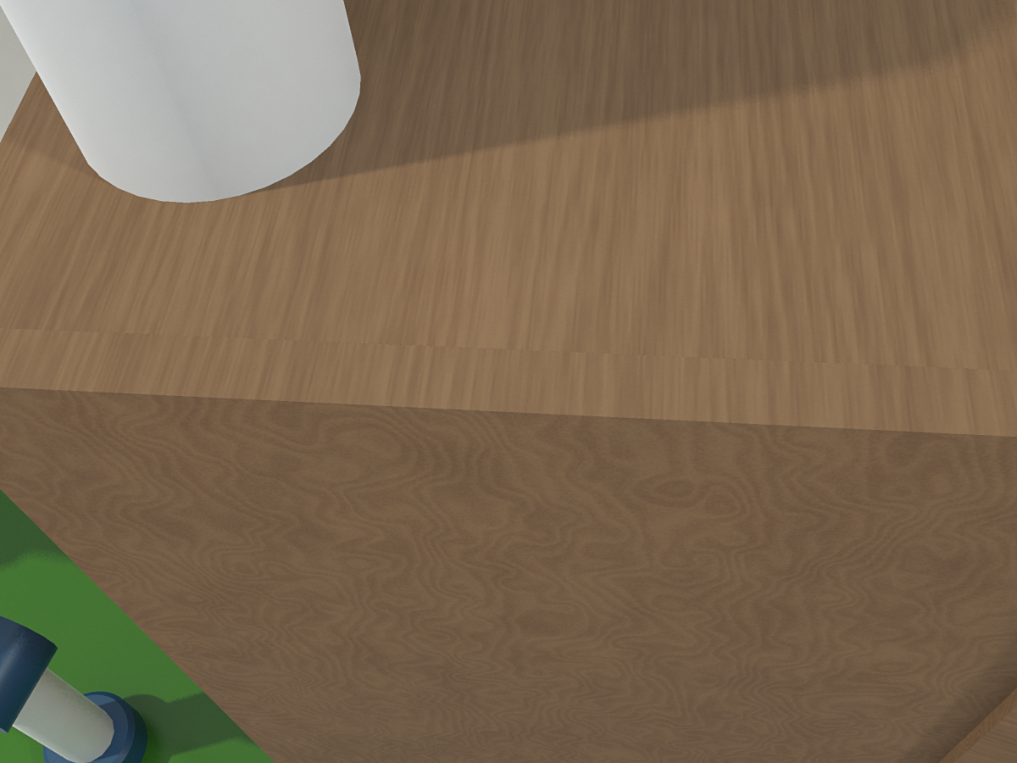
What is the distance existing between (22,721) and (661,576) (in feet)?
1.941

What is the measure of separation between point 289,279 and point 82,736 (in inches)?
25.67

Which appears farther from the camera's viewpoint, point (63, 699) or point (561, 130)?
point (63, 699)

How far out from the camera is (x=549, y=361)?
22.3 cm

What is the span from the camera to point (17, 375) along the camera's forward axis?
0.758ft

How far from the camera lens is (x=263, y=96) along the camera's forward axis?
23.9 centimetres

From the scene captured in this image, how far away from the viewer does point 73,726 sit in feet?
2.477

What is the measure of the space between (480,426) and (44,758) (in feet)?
2.411

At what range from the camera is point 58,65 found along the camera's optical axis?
0.229 metres

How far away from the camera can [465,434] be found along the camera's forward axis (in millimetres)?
227

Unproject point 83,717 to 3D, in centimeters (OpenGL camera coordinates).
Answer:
(-30.5, -24.1, -76.5)

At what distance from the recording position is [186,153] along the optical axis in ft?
0.799

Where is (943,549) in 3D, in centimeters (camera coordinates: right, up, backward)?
(10.2, -3.9, -24.9)

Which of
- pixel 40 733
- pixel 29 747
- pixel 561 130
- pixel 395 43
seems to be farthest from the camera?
pixel 29 747

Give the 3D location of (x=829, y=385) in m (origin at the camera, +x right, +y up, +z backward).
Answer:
(0.065, -0.001, -0.215)

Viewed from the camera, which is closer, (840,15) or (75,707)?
(840,15)

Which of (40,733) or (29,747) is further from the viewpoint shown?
(29,747)

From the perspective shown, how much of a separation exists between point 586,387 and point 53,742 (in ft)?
2.237

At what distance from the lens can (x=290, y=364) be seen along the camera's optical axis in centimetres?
22.8

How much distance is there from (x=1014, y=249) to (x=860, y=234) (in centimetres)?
3.2

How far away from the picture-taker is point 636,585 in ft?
0.935

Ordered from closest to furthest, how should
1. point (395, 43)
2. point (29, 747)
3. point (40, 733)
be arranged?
point (395, 43)
point (40, 733)
point (29, 747)

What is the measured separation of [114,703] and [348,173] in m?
0.694
